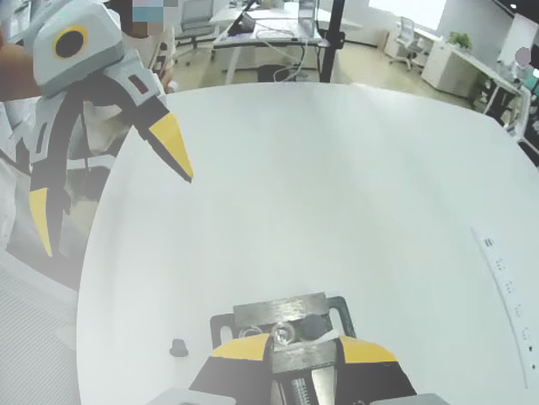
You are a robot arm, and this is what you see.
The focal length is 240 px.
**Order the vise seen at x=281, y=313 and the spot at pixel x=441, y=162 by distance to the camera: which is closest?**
The vise seen at x=281, y=313

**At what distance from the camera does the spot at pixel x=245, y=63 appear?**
230.6 centimetres

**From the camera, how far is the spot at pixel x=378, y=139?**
41.0 centimetres

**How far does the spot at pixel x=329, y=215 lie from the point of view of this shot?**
30.0 centimetres

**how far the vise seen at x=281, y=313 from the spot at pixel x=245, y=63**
267.1 centimetres

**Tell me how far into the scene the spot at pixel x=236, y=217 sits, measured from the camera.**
29.5 centimetres

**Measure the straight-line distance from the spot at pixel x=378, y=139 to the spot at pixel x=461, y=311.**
32.7 centimetres

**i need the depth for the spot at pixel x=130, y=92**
14.6 centimetres

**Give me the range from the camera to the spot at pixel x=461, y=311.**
20.9 centimetres

